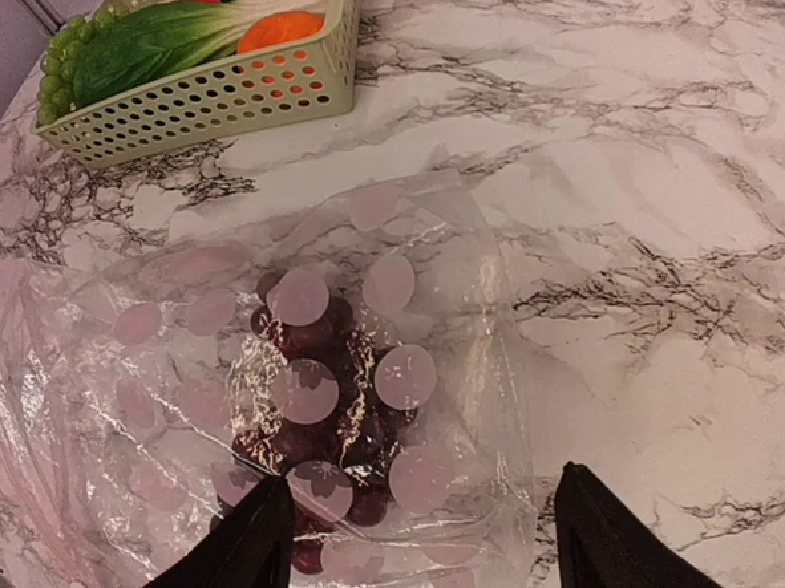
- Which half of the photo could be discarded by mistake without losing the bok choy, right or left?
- right
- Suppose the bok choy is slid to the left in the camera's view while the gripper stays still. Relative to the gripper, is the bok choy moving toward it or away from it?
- away from it
